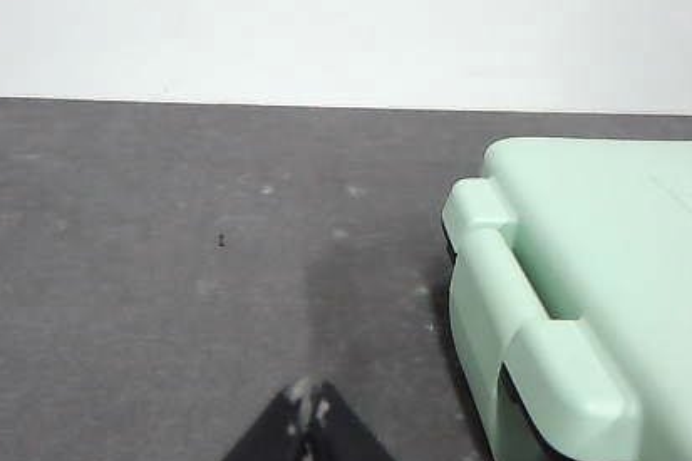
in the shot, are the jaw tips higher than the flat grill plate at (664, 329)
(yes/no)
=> No.
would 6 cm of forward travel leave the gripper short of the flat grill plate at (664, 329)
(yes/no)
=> Yes.
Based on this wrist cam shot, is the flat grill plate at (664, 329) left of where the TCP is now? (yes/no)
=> No.
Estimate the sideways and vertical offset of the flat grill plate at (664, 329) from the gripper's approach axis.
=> 11.4 cm right and 4.6 cm down.
